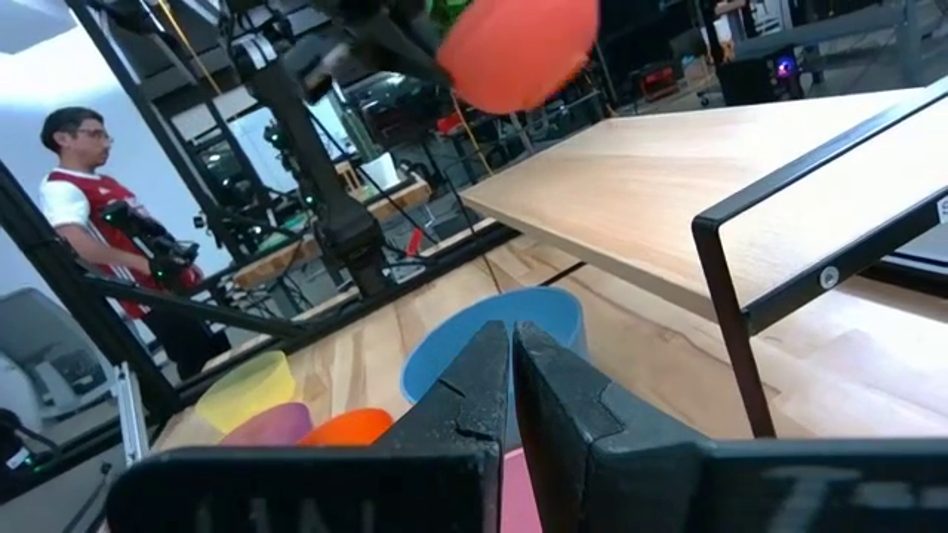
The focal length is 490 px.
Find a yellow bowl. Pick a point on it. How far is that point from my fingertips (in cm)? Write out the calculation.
Where the fingertips would meet: pixel (516, 349), depth ≈ 10.9 cm
Yellow bowl: pixel (258, 385), depth ≈ 60.1 cm
Ahead = object depth - fingertip depth = 60.1 - 10.9 = 49.2 cm
Right of the fingertips ≈ -27.3 cm
Down from the fingertips ≈ 13.0 cm
Distance = √(ahead² + right² + down²) = √(49.2² + (-27.3)² + 13.0²) = 57.7 cm
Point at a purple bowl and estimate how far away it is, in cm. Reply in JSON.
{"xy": [282, 424], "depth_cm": 50.0}
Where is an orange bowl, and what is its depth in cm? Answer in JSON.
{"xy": [350, 430], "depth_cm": 41.5}
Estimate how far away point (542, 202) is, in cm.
35.6
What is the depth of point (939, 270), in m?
0.31
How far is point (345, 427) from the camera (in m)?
0.41
